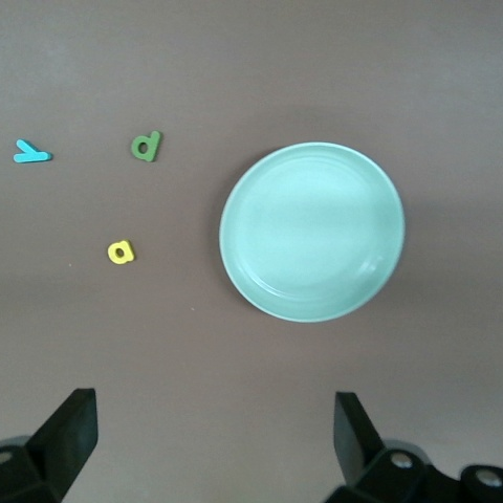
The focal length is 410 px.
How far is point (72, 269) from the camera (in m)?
0.459
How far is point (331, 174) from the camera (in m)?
0.432
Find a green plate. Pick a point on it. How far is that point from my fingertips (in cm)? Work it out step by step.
Where the fingertips would meet: at (219, 400), depth ≈ 16.4 cm
Green plate: at (311, 225), depth ≈ 45.3 cm
Ahead = object depth − fingertip depth = 45.3 − 16.4 = 28.9 cm
Right of the fingertips ≈ 8.4 cm
Down from the fingertips ≈ -9.0 cm
Straight-line distance = √(ahead² + right² + down²) = √(28.9² + 8.4² + (-9.0)²) = 31.4 cm
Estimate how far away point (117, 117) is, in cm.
41.4
